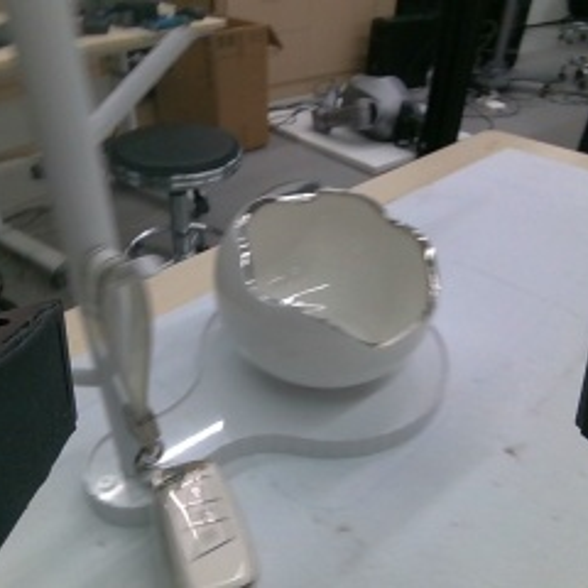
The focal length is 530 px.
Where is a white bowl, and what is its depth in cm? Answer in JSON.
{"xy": [329, 295], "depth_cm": 36.6}
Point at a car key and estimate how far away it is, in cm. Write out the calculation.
Pixel: (204, 530)
Edges: (164, 537), (240, 517)
Size in pixels = √((240 - 164)² + (537 - 517)²) = 79 px
Physical size ≈ 3.4 cm
Distance from the camera = focal length × physical size / size in pixels = 530 × 3.4 / 79 = 22.8 cm
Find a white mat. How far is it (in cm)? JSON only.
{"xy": [540, 405], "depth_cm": 34.2}
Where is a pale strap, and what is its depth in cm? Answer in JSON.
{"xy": [123, 344], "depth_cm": 22.6}
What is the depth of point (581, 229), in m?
0.541
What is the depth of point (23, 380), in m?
0.075
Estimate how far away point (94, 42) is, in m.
1.304
